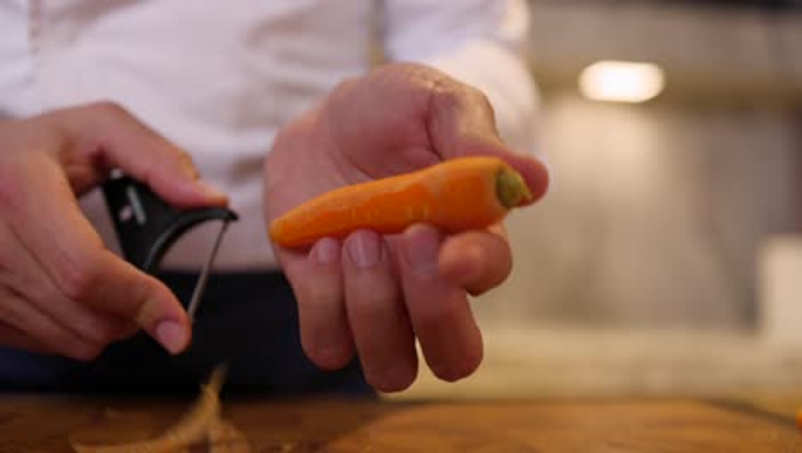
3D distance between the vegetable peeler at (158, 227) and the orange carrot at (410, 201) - 164 mm
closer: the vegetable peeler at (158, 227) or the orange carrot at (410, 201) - The orange carrot
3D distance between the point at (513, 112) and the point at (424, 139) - 182 mm
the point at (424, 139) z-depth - 530 mm
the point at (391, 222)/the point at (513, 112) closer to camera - The point at (391, 222)
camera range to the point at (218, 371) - 711 mm
